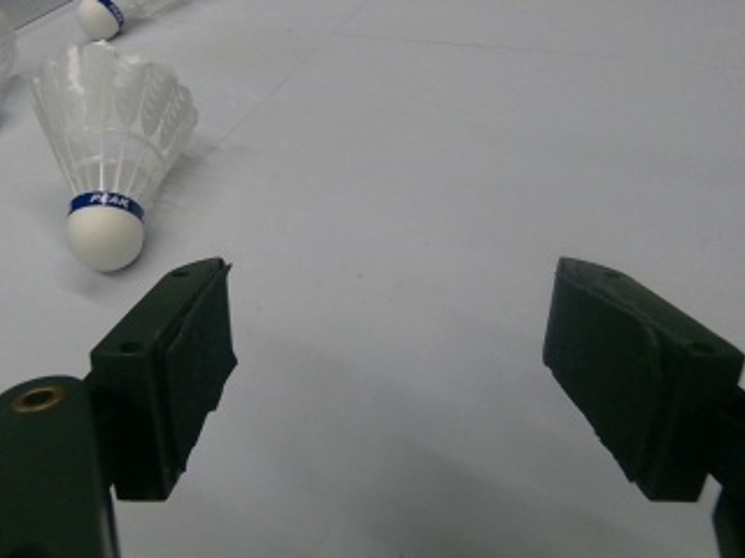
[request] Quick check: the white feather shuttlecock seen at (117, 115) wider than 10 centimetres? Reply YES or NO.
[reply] NO
